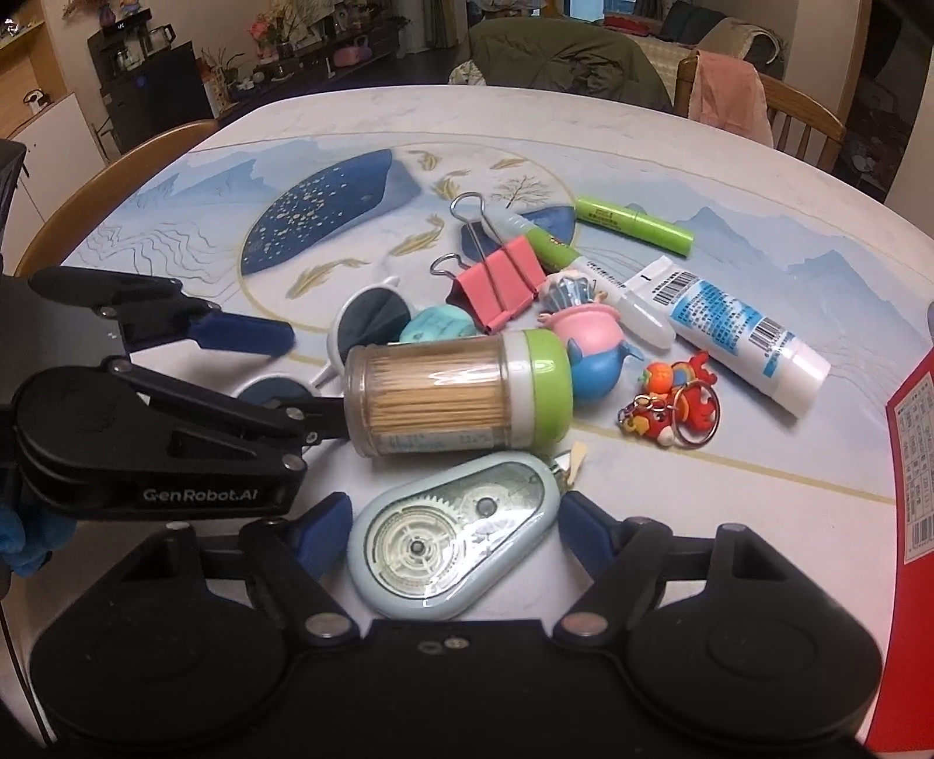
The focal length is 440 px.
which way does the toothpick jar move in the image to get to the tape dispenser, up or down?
down
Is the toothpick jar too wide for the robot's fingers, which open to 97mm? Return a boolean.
False
